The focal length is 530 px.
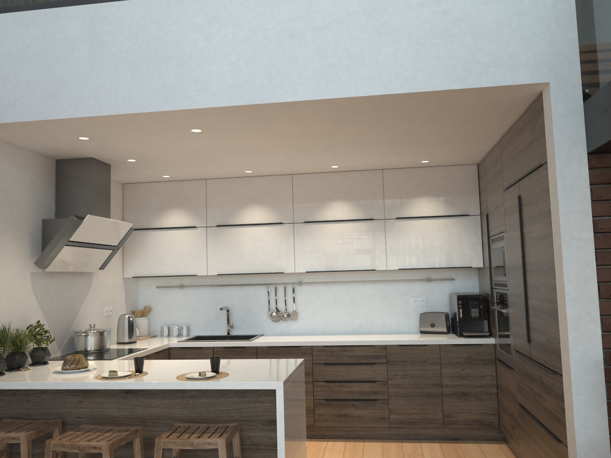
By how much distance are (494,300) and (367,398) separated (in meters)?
1.36

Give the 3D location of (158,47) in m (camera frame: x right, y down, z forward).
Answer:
(-0.87, -1.07, 3.13)

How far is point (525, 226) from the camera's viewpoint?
11.0ft

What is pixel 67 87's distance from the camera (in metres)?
3.19

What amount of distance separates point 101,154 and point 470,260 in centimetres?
326

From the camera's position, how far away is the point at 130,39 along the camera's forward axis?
316 centimetres

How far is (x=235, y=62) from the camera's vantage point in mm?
3054

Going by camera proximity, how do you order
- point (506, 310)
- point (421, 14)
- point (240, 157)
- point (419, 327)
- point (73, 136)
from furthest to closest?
point (419, 327)
point (240, 157)
point (506, 310)
point (73, 136)
point (421, 14)

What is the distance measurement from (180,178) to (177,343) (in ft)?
5.14

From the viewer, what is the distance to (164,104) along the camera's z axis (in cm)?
309

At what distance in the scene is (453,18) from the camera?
290 cm

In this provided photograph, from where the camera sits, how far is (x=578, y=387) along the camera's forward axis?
2650mm

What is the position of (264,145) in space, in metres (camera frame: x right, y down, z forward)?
(-0.31, -0.62, 3.97)

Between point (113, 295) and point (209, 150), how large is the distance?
1909mm

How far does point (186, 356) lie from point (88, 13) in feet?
9.68

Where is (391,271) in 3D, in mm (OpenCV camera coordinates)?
(840, 413, 5189)

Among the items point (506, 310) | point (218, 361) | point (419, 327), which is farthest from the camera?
point (419, 327)

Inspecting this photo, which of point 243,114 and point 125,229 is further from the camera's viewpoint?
point 125,229

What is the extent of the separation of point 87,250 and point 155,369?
53.9 inches

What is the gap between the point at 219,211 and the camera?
5157mm

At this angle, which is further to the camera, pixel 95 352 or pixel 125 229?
pixel 125 229

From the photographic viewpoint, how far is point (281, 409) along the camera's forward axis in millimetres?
2846
